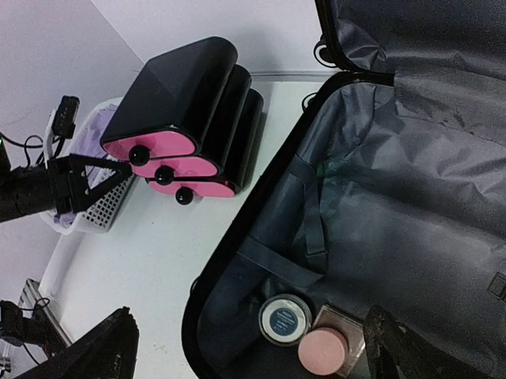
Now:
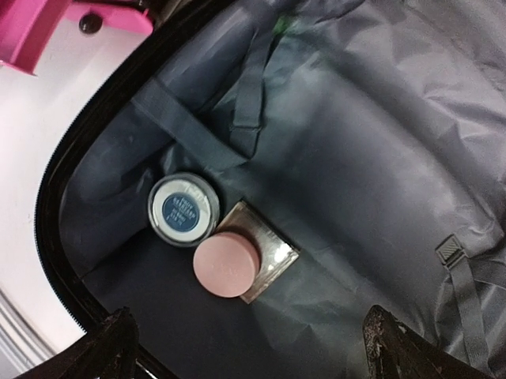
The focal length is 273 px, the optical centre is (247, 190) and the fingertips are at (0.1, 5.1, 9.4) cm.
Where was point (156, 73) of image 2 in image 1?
[249, 232]
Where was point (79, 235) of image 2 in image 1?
[213, 345]
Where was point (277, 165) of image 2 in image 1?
[345, 272]
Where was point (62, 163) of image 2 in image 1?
[196, 300]
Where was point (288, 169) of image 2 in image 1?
[353, 273]
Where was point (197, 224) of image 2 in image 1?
[297, 327]
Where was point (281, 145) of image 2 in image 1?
[344, 258]
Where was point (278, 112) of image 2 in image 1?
[337, 235]
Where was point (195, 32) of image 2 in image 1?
[267, 200]
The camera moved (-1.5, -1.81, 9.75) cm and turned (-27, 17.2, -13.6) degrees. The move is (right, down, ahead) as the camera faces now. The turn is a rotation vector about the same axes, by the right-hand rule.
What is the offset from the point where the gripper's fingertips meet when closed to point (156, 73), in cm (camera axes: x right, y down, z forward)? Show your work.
In image 1: (249, 232)
Lens distortion: too large to triangulate
Depth by eye ~ 17.3 cm
Right of the camera ~ -6.5 cm
Down from the camera ~ -8.3 cm
Offset = (right, down, depth) - fingertips = (-6.5, -8.3, 17.3) - (0.1, 5.1, 9.4) = (-6.6, -13.4, 7.9) cm
If I closed now, would that point be between the fingertips? no
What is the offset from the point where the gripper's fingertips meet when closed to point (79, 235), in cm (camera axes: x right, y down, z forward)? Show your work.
In image 1: (213, 345)
Lens distortion: too large to triangulate
Depth by eye ~ 17.6 cm
Right of the camera ~ -12.6 cm
Down from the camera ~ 3.4 cm
Offset = (right, down, depth) - fingertips = (-12.6, 3.4, 17.6) - (0.1, 5.1, 9.4) = (-12.7, -1.7, 8.2) cm
If I closed now, would that point be between the fingertips? no
